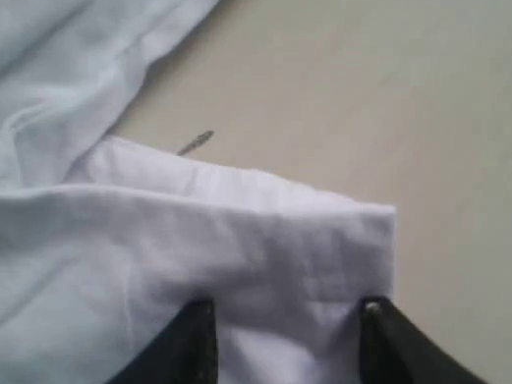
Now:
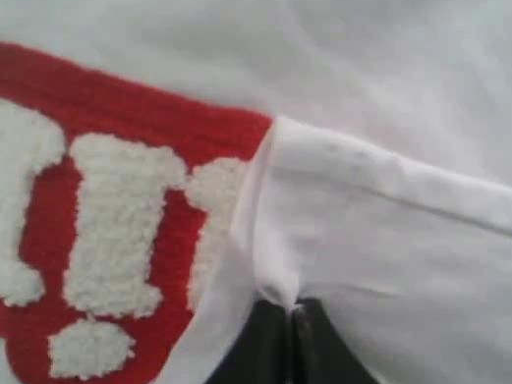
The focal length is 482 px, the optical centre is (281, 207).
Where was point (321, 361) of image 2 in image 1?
on the gripper
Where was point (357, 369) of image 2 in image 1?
on the gripper
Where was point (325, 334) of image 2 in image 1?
on the gripper
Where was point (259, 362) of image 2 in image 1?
on the gripper
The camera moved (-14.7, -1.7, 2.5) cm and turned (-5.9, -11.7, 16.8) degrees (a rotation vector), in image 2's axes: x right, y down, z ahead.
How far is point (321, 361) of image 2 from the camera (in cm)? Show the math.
Same point in image 1: it moves with the camera, so can't triangulate
Depth ≈ 8.6 cm
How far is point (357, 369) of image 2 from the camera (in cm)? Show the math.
Same point in image 1: it moves with the camera, so can't triangulate
Depth ≈ 8.4 cm
